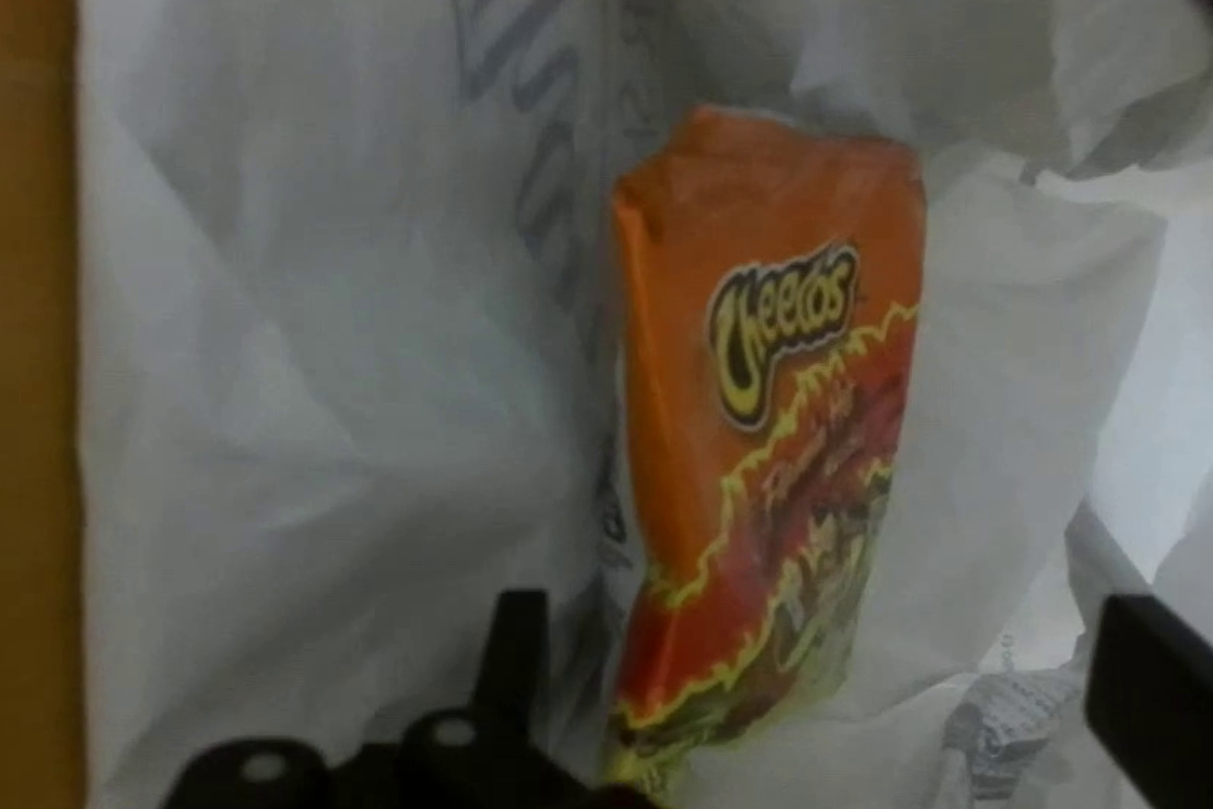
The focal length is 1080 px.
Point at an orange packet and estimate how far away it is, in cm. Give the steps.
Pixel: (768, 409)
Edges: (766, 719), (768, 119)
Apparent span = √((768 - 766)² + (719 - 119)²) = 600 px
Real span ≈ 10.2 cm
Depth = focal length · real span / apparent span = 1080 · 10.2 / 600 = 18.4 cm
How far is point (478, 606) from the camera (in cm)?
15.4
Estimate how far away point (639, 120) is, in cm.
21.6
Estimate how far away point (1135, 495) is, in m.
0.330
